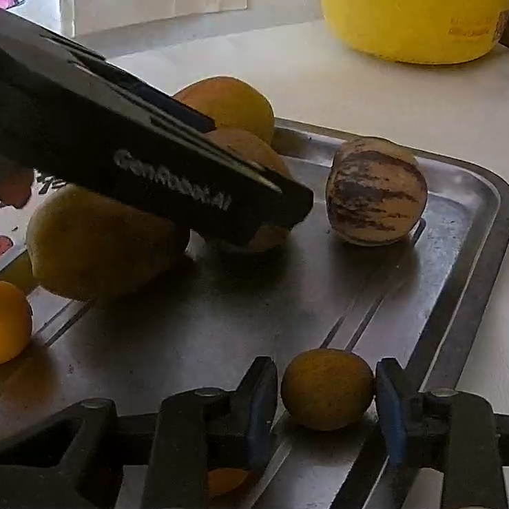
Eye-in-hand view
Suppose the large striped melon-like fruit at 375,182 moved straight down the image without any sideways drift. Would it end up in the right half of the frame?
Yes
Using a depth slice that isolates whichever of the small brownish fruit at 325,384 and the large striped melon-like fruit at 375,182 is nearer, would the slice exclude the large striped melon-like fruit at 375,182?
Yes
